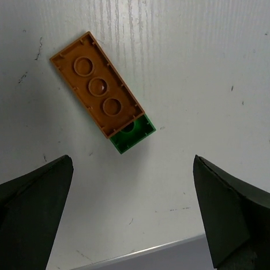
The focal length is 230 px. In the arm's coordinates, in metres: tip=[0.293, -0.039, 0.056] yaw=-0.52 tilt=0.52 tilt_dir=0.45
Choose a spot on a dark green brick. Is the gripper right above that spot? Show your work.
Dark green brick: pixel (133, 134)
Going straight down, the gripper lands at: (124, 145)
Offset right in the image ≈ 0.007 m
Offset up in the image ≈ 0.008 m
Image right, in the arm's axes = (cos(yaw), sin(yaw)) = (cos(-0.52), sin(-0.52)) = (0.868, -0.497)
Image up, in the arm's axes = (-sin(yaw), cos(yaw)) = (0.497, 0.868)
Move = offset right × image right + offset up × image up = 0.007 × (0.868, -0.497) + 0.008 × (0.497, 0.868) = (0.010, 0.003) m
New position = tip + move = (0.293, -0.039) + (0.010, 0.003) = (0.303, -0.036) m
Length of the move = √(0.010² + 0.003²) = 0.010 m
Lined up (within 0.02 m)? 0.010 < 0.02, so yes
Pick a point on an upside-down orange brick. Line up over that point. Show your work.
Upside-down orange brick: pixel (101, 86)
Going straight down, the gripper lands at: (124, 145)
Offset right in the image ≈ -0.012 m
Offset up in the image ≈ 0.043 m
Image right, in the arm's axes = (cos(yaw), sin(yaw)) = (cos(-0.52), sin(-0.52)) = (0.868, -0.497)
Image up, in the arm's axes = (-sin(yaw), cos(yaw)) = (0.497, 0.868)
Move = offset right × image right + offset up × image up = -0.012 × (0.868, -0.497) + 0.043 × (0.497, 0.868) = (0.011, 0.043) m
New position = tip + move = (0.293, -0.039) + (0.011, 0.043) = (0.304, 0.004) m
Length of the move = √(0.011² + 0.043²) = 0.044 m
Lined up to begin with (within 0.02 m)? 0.044 ≥ 0.02, so no
